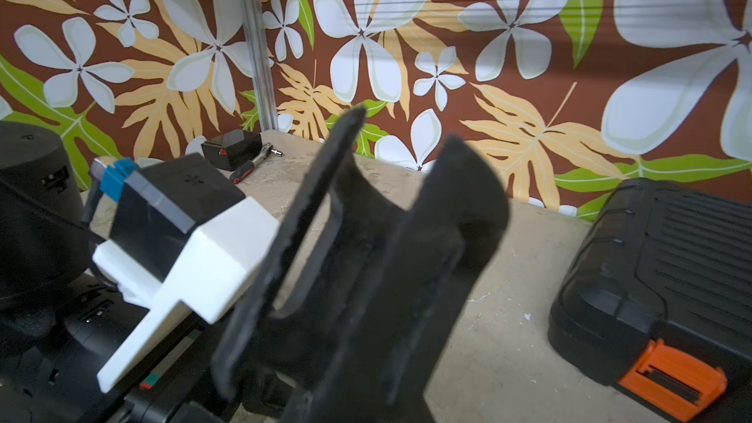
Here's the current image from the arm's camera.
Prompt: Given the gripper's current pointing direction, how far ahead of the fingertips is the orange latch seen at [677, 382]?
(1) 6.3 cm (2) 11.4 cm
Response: 1

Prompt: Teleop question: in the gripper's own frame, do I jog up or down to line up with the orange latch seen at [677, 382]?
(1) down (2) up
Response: 1

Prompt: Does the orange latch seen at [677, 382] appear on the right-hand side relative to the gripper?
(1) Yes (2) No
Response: 1

